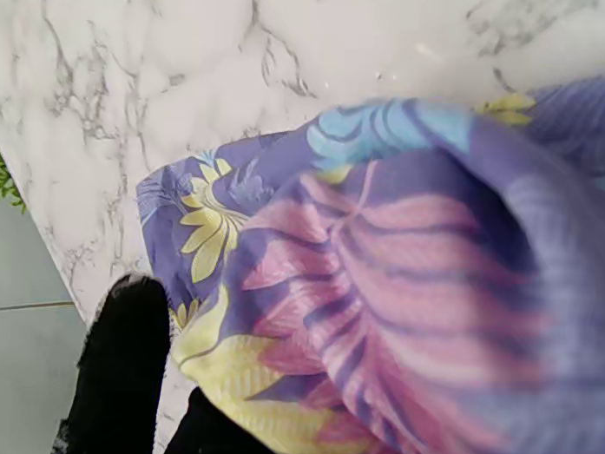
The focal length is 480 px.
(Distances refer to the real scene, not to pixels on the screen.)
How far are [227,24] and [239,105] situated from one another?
3.9 centimetres

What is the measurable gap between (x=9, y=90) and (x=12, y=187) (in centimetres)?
18.0

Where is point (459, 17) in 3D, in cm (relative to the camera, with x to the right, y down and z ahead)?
(5.4, -7.2, 17.0)

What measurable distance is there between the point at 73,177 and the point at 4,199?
230mm

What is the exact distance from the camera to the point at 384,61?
7.63 inches

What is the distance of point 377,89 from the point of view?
200mm

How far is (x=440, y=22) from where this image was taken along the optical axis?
17.5cm

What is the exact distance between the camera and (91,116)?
359 mm

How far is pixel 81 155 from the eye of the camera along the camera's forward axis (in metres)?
0.393

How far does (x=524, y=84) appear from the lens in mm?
165

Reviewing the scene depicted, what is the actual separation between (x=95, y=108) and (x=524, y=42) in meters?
0.298

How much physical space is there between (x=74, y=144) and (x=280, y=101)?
0.244 m

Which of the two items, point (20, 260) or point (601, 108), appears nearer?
point (601, 108)

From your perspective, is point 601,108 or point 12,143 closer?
point 601,108

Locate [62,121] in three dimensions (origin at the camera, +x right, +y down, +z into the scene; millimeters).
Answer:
(-201, -88, 392)

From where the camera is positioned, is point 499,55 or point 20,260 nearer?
point 499,55

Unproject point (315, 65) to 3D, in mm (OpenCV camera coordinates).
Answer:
(5, -71, 215)

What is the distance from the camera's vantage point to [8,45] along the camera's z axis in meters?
0.409

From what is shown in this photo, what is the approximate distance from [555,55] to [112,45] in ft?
0.861

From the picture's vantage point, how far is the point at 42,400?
1.942ft

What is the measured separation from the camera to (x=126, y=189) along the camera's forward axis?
1.198 ft
